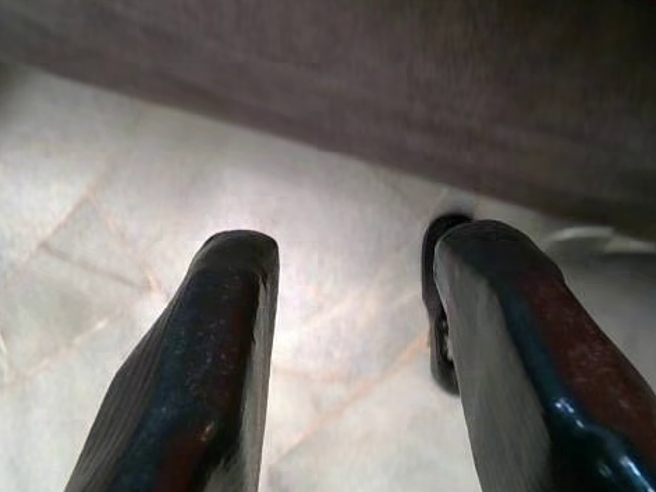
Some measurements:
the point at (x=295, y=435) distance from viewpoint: 26 in
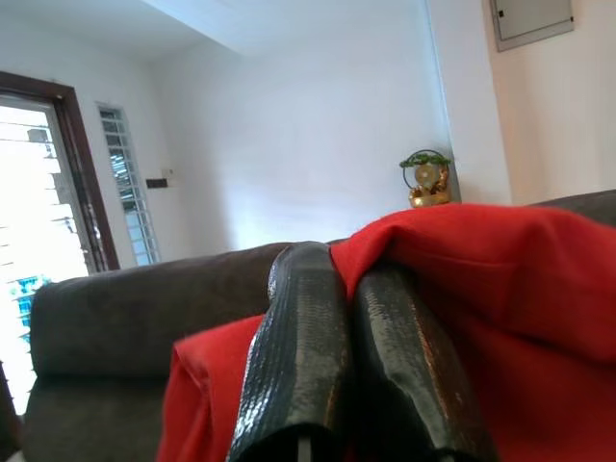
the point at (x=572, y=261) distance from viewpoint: 3 in
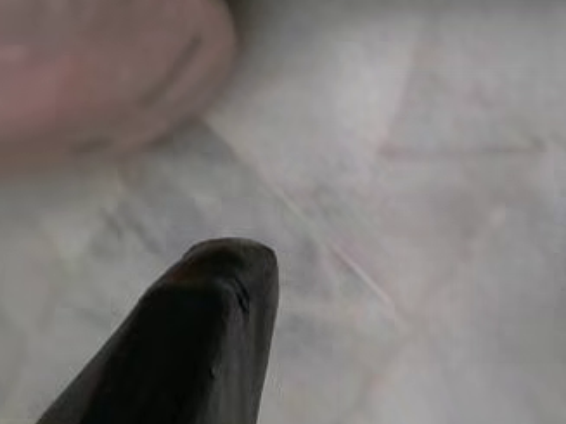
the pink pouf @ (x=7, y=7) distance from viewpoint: 16 in
